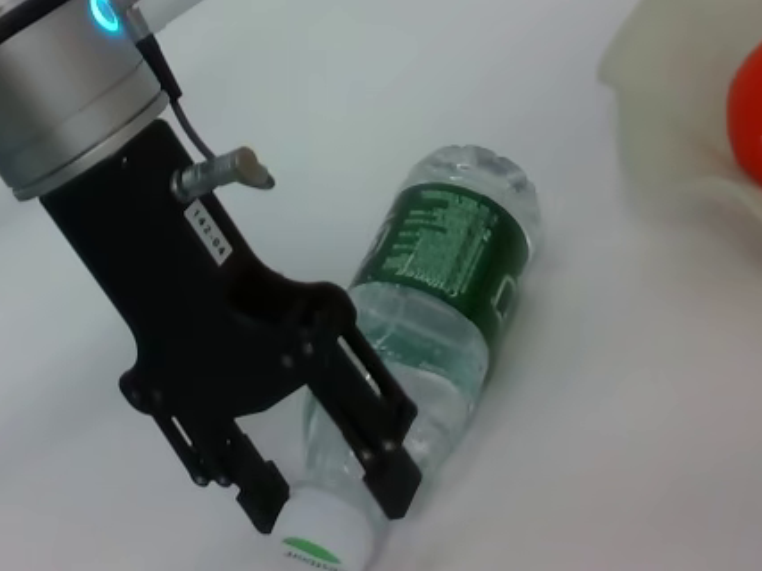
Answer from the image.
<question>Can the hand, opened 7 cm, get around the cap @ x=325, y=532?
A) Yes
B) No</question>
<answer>A) Yes</answer>
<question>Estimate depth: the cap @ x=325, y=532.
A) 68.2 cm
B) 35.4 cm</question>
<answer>B) 35.4 cm</answer>
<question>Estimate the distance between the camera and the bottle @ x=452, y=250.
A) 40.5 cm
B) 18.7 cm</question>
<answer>A) 40.5 cm</answer>
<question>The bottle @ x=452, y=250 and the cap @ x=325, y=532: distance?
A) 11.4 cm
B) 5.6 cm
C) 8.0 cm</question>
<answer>A) 11.4 cm</answer>
